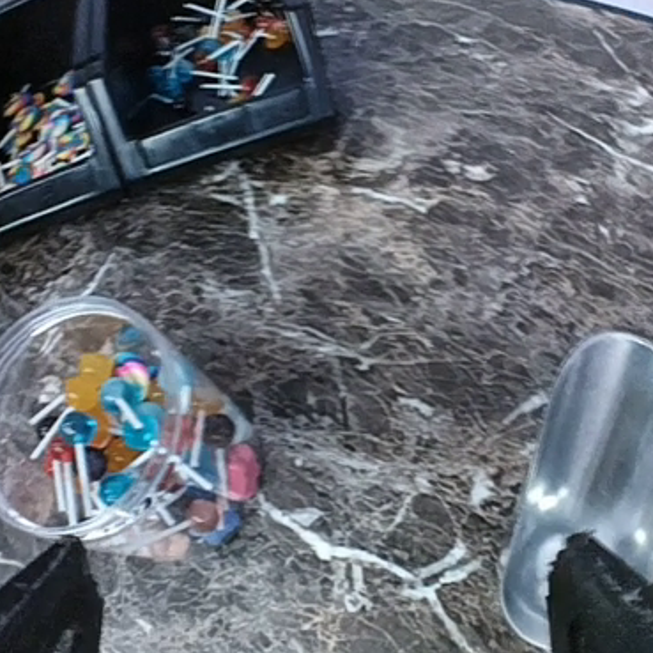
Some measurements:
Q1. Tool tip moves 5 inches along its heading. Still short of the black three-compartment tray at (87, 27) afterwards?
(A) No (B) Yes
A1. (B) Yes

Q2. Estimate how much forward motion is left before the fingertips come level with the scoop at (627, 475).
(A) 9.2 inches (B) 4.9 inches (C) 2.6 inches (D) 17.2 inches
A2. (C) 2.6 inches

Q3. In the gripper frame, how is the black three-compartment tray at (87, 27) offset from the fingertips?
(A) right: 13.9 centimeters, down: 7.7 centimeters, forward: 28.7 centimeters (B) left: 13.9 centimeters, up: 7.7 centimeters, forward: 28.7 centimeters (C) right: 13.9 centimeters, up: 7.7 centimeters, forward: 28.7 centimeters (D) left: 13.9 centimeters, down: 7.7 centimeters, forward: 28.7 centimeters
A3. (B) left: 13.9 centimeters, up: 7.7 centimeters, forward: 28.7 centimeters

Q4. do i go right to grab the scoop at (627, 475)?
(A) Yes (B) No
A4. (A) Yes

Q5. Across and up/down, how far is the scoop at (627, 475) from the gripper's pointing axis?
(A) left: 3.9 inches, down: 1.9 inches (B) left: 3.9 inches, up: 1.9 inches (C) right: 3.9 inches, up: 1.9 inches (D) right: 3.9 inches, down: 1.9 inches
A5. (D) right: 3.9 inches, down: 1.9 inches

